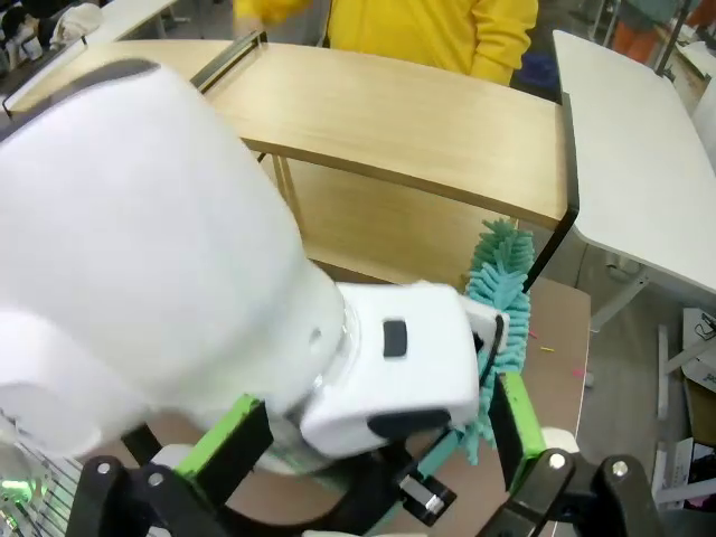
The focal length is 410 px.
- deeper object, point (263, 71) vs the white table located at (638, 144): The white table located at (638, 144)
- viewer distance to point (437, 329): 0.17 m
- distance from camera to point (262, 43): 0.47 m
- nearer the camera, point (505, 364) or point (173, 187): Point (173, 187)
